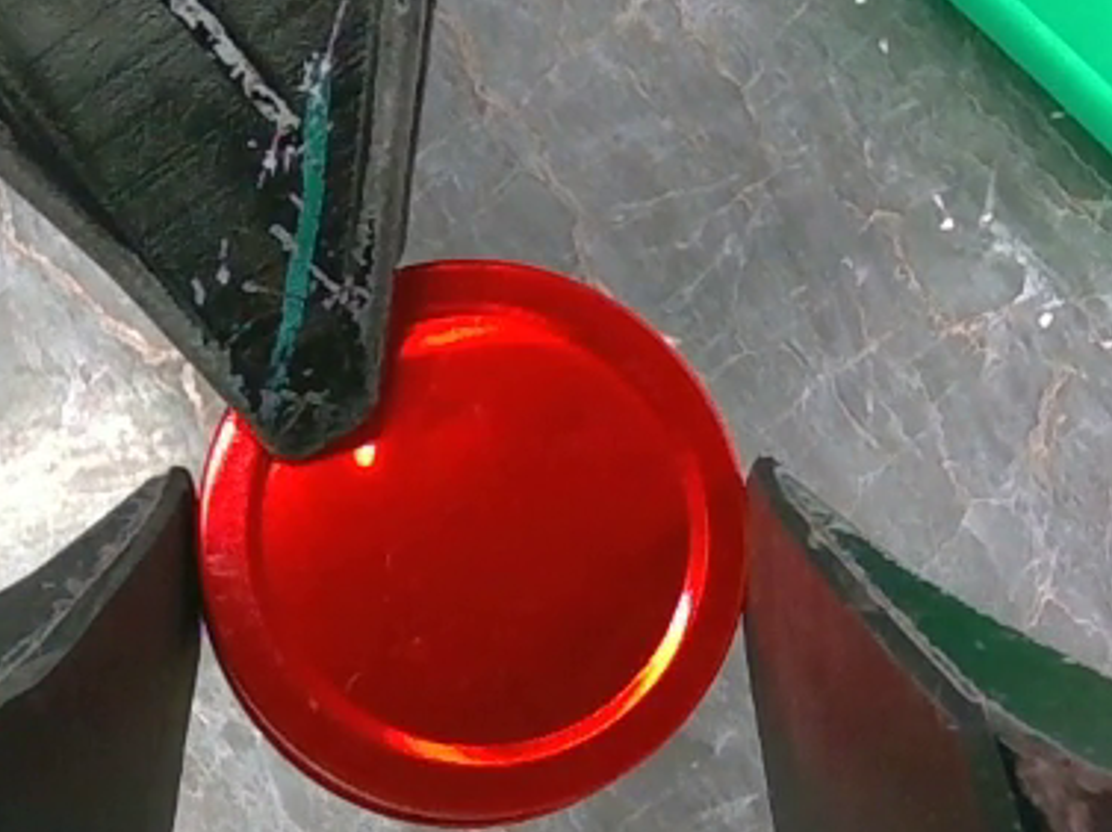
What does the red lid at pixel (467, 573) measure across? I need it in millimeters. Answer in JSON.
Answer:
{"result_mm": 61}
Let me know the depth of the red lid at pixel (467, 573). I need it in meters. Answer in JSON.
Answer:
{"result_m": 0.138}
